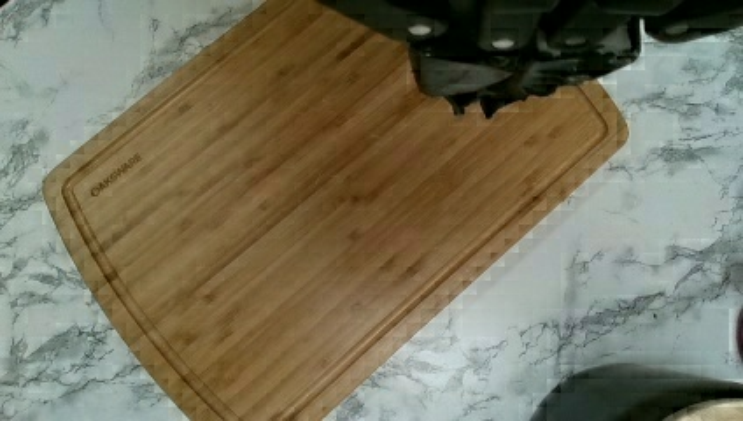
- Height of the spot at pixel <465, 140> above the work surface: 2 cm
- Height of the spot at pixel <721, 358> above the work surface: 0 cm
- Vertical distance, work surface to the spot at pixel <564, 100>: 2 cm
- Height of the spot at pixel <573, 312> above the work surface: 0 cm
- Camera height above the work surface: 44 cm
